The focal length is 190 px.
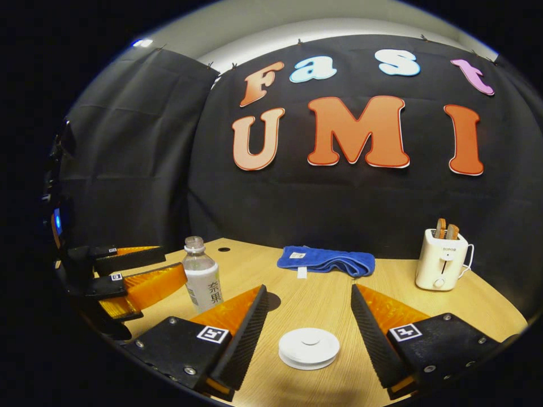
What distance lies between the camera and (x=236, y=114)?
809 mm

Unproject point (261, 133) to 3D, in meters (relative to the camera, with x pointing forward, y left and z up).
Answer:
(0.713, 0.055, 0.334)

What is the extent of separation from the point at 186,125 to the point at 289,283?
104.9cm

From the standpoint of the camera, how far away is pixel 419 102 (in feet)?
1.151

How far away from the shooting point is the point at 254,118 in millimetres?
734

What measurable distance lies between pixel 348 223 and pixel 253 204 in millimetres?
393

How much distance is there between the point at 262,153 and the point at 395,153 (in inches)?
19.47

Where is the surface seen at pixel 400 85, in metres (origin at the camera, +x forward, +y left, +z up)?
(0.391, -0.435, 0.514)

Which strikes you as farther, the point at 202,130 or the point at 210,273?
the point at 202,130

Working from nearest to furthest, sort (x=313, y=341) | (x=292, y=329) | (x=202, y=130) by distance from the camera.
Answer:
1. (x=313, y=341)
2. (x=292, y=329)
3. (x=202, y=130)

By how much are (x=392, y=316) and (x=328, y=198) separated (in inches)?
22.06

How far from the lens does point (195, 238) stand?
228 mm

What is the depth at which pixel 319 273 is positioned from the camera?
1.635 feet

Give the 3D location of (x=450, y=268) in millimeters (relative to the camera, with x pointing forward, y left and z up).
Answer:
(228, -397, -172)

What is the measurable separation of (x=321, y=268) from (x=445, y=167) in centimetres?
55.1

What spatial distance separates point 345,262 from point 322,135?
0.494 meters

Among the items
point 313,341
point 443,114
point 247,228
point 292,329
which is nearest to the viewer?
point 313,341

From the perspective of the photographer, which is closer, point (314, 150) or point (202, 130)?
point (314, 150)

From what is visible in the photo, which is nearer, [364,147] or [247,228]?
[364,147]

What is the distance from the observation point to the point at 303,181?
646 mm

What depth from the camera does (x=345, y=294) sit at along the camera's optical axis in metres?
0.362

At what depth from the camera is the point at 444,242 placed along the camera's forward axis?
0.256 m

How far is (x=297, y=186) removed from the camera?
0.661 metres
